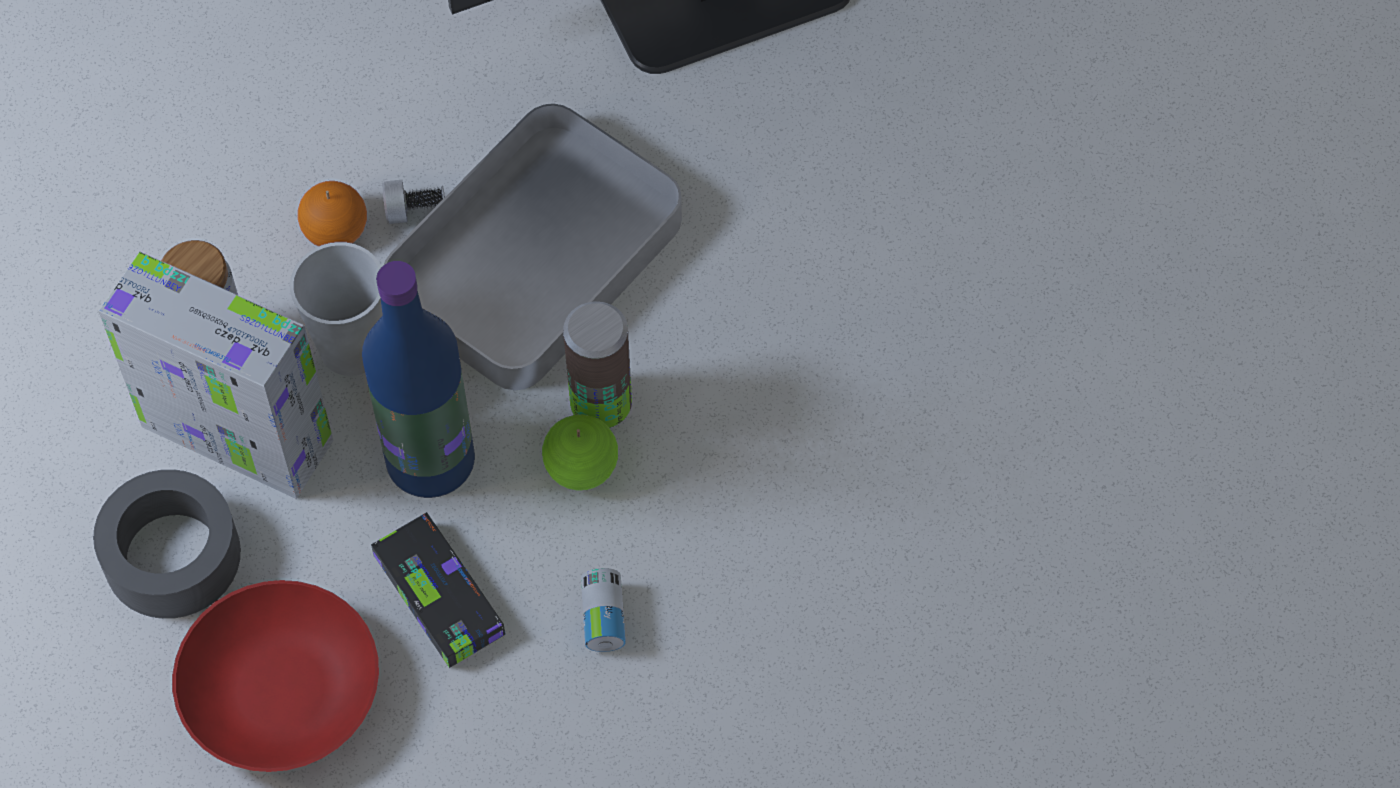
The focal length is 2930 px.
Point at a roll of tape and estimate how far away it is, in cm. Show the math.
Location: (150, 506)
Endpoints: (143, 474), (190, 614)
Apparent size = sqrt((190 - 143)^2 + (614 - 474)^2) = 148 px
Actual size: about 12.3 cm
Depth = focal length * actual size / apparent size = 2930 * 12.3 / 148 = 243.5 cm
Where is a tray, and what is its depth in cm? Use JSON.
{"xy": [538, 241], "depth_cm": 258.2}
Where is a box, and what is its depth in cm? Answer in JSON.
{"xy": [218, 374], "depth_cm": 231.5}
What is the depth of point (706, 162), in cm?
262.4
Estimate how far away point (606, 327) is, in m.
2.390
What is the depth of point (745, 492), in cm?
246.8
